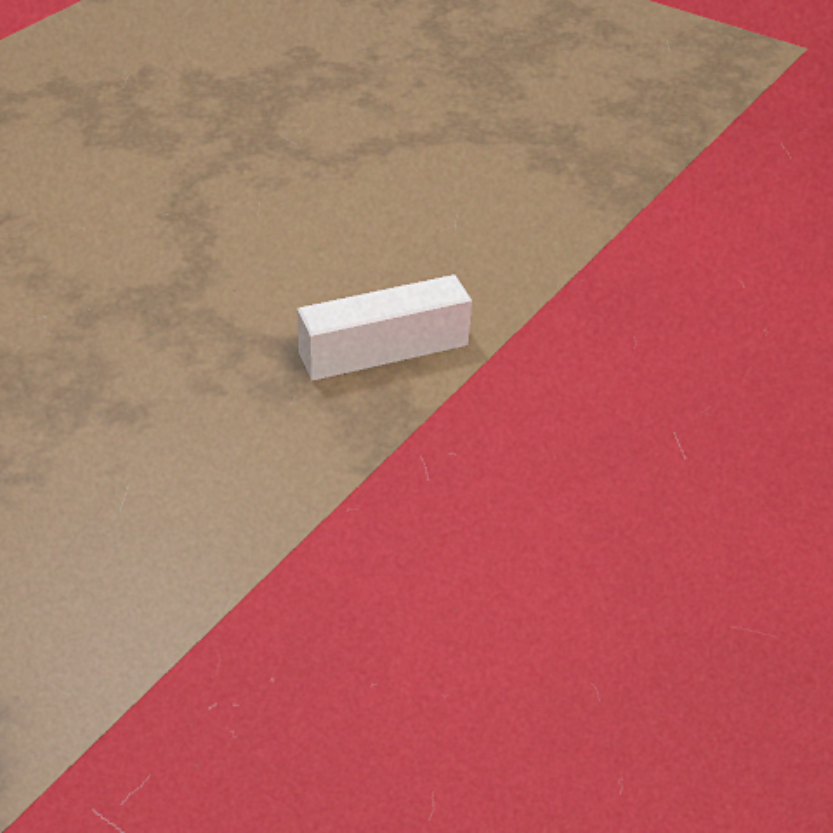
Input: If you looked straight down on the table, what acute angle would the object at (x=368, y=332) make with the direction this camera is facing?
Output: approximately 66°
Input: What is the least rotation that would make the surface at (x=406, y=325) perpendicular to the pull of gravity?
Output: approximately 90°
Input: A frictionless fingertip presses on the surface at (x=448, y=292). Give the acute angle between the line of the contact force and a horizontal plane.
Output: approximately 89°
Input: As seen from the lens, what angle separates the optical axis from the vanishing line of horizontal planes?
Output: approximately 44°
